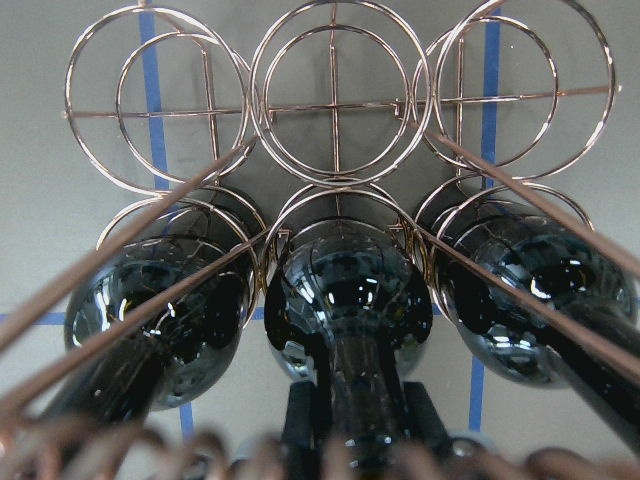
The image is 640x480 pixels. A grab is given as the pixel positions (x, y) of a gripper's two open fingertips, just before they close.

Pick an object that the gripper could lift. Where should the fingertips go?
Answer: [[577, 122], [608, 144]]

